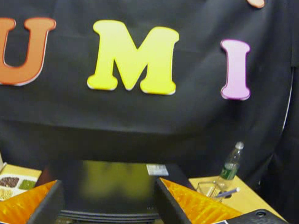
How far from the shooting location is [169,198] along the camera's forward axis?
0.391 ft

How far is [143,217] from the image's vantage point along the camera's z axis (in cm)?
26.9

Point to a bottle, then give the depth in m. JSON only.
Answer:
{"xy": [231, 162], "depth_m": 0.603}

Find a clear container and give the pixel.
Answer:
[212,188]

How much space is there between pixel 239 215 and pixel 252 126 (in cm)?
87.6

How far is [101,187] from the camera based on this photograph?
0.333 meters

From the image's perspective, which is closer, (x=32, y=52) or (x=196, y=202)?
(x=196, y=202)

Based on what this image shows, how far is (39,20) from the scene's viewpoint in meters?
0.540

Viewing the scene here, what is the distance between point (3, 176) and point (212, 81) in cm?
84.9

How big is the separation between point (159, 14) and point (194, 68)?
0.271m

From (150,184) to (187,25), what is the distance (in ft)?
2.141

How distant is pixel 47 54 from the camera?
1.900ft

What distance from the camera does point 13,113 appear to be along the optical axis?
57.6 cm

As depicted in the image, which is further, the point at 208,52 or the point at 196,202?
the point at 208,52

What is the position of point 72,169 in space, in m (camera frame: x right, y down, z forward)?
(-0.159, 0.144, 0.381)

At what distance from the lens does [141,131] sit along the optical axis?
712 millimetres

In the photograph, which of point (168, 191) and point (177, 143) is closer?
point (168, 191)

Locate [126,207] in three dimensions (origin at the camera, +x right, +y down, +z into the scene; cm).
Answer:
(-3.0, 17.9, 28.6)

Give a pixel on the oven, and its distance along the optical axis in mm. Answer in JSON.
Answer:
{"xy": [111, 206], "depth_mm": 281}

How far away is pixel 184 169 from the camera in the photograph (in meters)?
0.794
